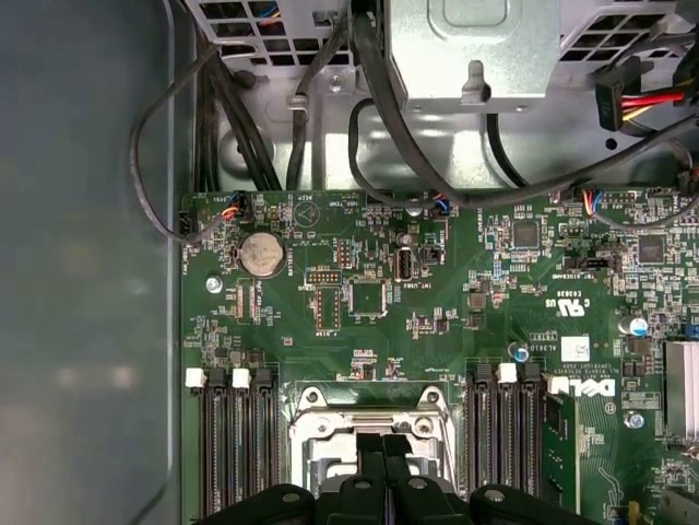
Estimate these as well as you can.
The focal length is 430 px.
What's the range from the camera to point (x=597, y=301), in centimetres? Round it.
20 centimetres.
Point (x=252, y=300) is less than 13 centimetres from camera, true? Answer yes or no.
No.
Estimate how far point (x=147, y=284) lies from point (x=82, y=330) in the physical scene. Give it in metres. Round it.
0.05 metres.
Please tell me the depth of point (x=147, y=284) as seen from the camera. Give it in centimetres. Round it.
18 centimetres.
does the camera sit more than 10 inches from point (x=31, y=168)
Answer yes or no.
No.
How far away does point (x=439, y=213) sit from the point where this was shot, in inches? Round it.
7 inches.
